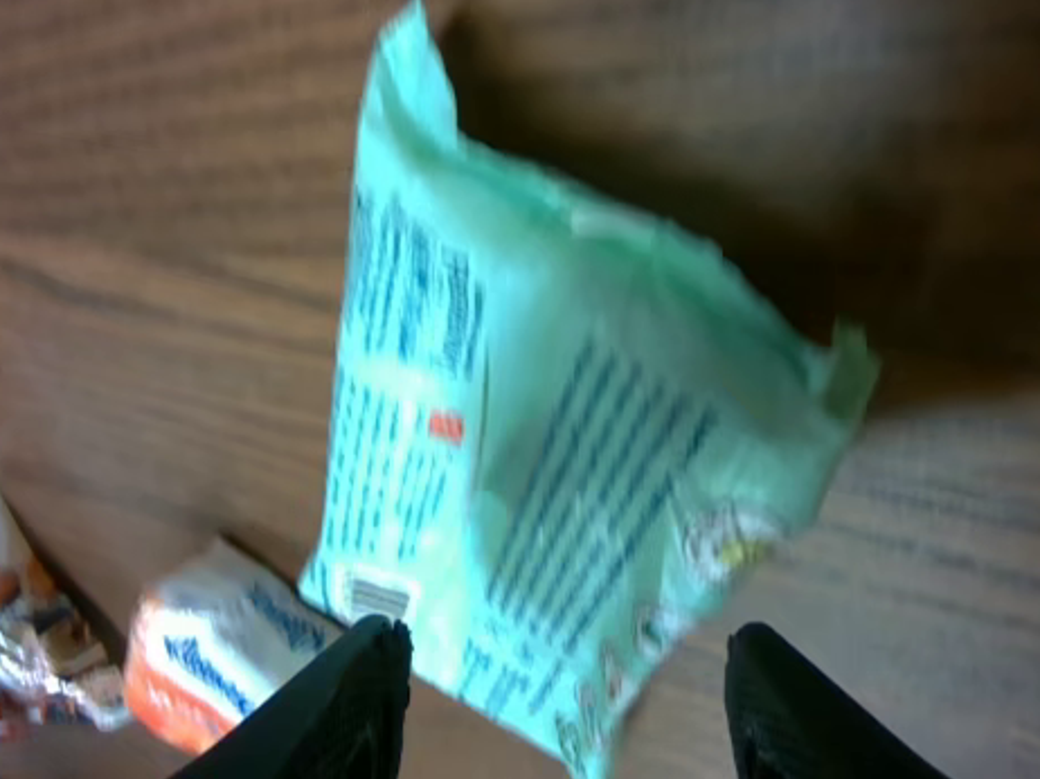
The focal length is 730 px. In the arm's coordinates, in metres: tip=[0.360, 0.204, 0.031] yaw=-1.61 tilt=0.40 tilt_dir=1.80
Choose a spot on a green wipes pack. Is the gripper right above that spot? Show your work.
Green wipes pack: at (595, 422)
Where the gripper would land: (656, 488)
Offset right in the picture ~ -0.003 m
Offset up in the picture ~ 0.026 m
Picture right, in the arm's axes = (cos(yaw), sin(yaw)) = (cos(-1.61), sin(-1.61)) = (-0.039, -0.999)
Picture up, in the arm's axes = (-sin(yaw), cos(yaw)) = (0.999, -0.039)
Move = offset right * picture right + offset up * picture up = -0.003 * (-0.039, -0.999) + 0.026 * (0.999, -0.039) = (0.026, 0.002) m
Target = tip + move = (0.360, 0.204) + (0.026, 0.002) = (0.386, 0.206) m
Length of the move = sqrt(0.026**2 + 0.002**2) = 0.026 m
Lined up (within 0.02 m)? 0.026 >= 0.02, so no
